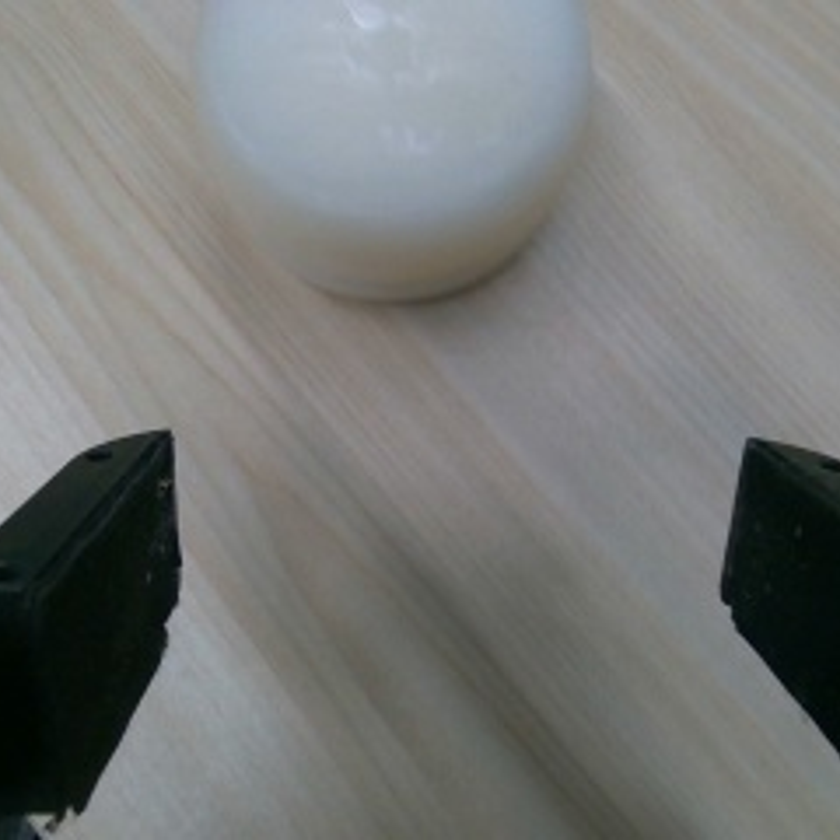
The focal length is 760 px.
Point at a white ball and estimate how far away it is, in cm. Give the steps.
Position in the image: (397, 110)
Edges: (211, 150), (575, 150)
Span in pixels = 575 - 211 = 364 px
Physical span ≈ 5.7 cm
Distance from the camera = focal length * physical span / span in pixels = 760 * 5.7 / 364 = 11.9 cm
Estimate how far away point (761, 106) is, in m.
0.153
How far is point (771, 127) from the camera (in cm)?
15.2
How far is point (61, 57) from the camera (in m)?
0.156
